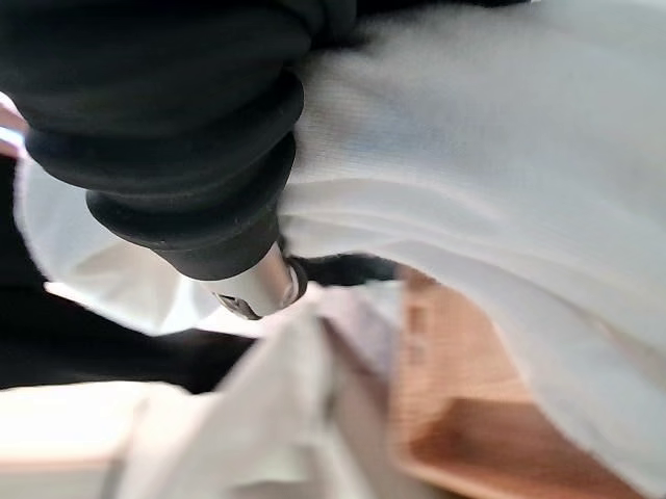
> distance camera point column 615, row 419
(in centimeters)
approximately 14.5 cm
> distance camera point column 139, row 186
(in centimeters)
approximately 5.6 cm
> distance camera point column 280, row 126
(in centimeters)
approximately 6.0 cm
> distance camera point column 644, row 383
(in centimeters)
approximately 9.7 cm
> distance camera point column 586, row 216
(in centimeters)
approximately 7.2 cm
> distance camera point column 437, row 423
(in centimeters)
approximately 41.1 cm
